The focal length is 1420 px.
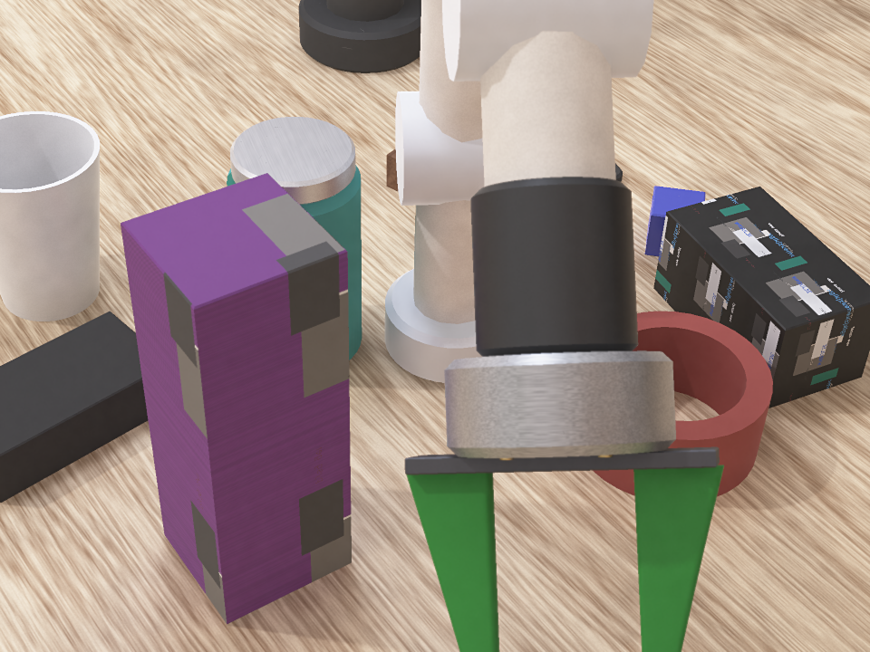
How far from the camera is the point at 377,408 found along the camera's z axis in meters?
0.81

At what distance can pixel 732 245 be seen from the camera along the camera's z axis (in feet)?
2.75

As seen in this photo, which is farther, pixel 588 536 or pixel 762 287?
pixel 762 287

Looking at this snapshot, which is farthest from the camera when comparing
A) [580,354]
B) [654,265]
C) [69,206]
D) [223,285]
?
[654,265]

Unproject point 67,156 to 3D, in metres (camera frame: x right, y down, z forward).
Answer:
(-0.222, -0.103, 0.858)

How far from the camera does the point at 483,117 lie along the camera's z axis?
0.50 metres

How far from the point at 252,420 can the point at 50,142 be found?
0.32 metres

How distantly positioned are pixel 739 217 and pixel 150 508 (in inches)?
15.25

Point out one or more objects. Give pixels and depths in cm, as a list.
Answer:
- box (768,289): 80.7 cm

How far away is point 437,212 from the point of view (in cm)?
76.9

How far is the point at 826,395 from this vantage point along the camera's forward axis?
2.727ft

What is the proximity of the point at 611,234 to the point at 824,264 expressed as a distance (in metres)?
0.39

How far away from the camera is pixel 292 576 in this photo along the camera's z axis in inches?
27.57

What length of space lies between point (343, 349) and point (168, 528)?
0.16 metres

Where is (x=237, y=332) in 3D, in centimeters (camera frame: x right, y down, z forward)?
(-8.1, 0.3, 58.3)

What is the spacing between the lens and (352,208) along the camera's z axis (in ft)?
2.52

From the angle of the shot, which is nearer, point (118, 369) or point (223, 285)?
point (223, 285)

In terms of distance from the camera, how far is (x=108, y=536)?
0.73 meters
